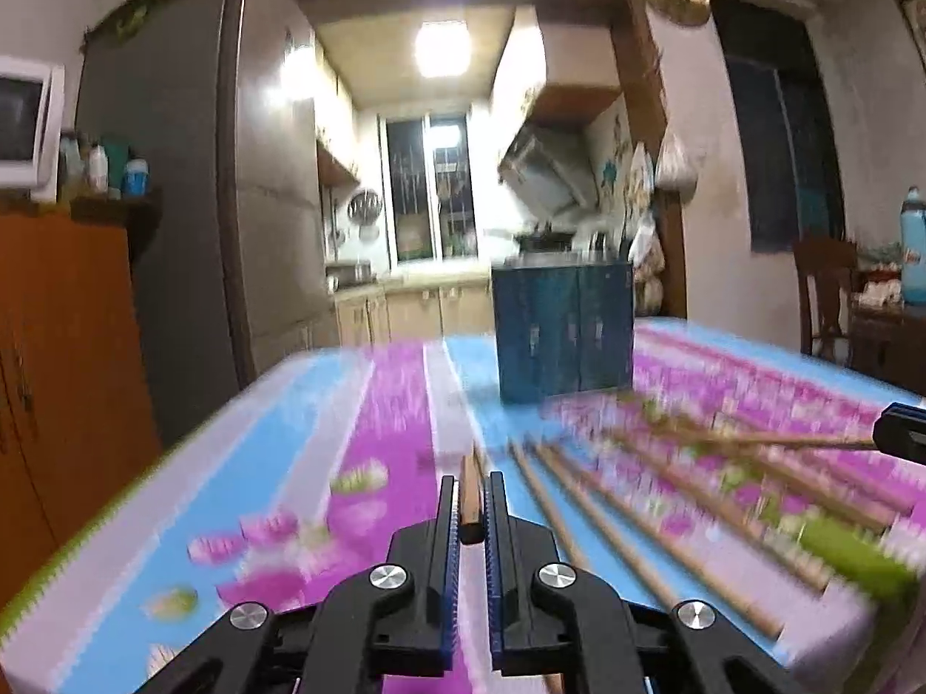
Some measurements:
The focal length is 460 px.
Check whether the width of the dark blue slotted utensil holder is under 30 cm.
Yes.
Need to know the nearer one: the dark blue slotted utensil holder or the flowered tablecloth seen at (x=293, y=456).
The flowered tablecloth.
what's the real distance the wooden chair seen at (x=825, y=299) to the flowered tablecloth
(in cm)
222.6 cm.
